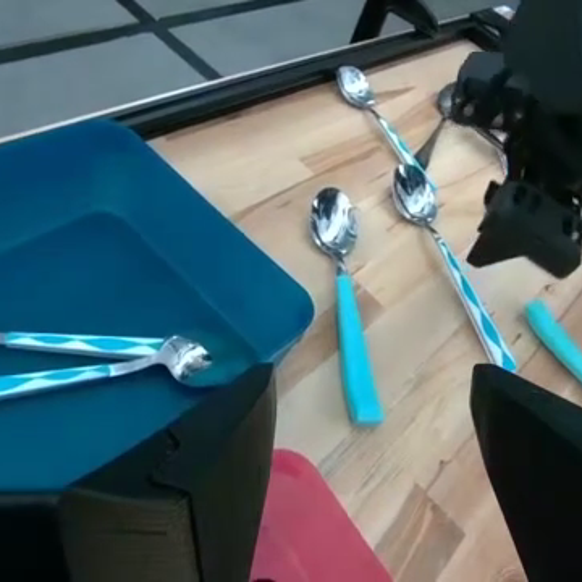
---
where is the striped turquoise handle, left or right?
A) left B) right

B

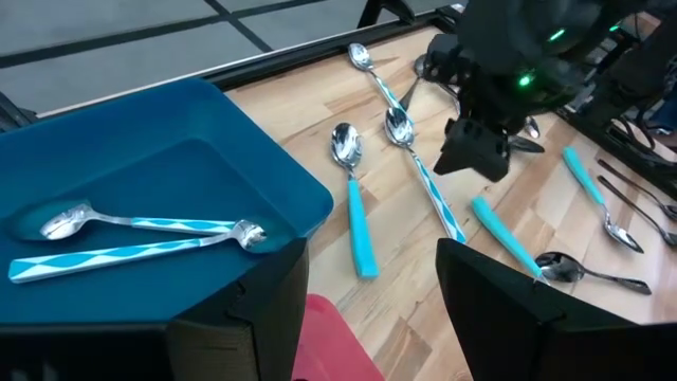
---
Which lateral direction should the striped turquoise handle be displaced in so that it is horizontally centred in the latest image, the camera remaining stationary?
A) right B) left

B

